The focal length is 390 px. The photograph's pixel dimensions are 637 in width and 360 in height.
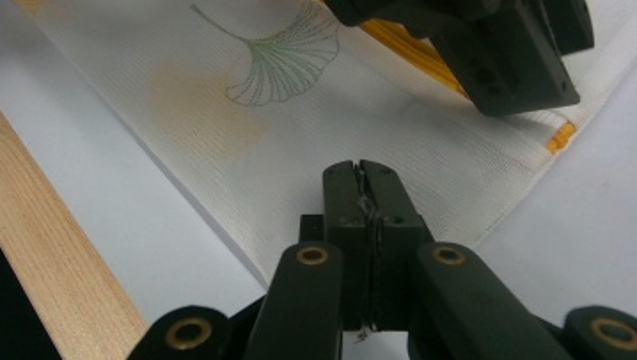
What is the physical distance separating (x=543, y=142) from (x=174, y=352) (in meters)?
0.118

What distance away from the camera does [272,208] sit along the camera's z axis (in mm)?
123

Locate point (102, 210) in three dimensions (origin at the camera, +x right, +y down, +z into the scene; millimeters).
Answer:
(-74, 10, 133)

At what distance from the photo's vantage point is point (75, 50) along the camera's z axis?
6.33 inches

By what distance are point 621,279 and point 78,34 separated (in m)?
0.214

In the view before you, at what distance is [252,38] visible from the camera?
0.493ft

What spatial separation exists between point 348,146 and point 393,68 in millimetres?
35

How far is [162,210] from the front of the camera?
5.09 inches

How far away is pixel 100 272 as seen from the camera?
0.469 ft

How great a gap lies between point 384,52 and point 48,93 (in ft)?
0.439

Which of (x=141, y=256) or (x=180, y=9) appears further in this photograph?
(x=180, y=9)

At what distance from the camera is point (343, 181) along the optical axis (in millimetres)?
87

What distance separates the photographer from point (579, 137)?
120 mm

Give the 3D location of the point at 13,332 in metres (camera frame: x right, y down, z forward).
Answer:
(-0.109, 0.055, 0.140)

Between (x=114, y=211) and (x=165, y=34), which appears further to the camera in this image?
(x=165, y=34)

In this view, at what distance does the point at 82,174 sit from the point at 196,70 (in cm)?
5.6

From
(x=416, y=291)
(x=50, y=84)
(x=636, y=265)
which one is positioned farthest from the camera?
(x=50, y=84)

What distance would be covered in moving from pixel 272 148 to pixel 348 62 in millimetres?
43

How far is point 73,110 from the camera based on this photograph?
15.0cm

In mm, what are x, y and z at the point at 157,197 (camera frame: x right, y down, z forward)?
(-55, 6, 131)

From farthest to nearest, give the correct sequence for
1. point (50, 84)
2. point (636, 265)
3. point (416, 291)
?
point (50, 84), point (636, 265), point (416, 291)

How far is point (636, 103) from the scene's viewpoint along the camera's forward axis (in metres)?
0.122

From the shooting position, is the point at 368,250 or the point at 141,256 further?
the point at 141,256
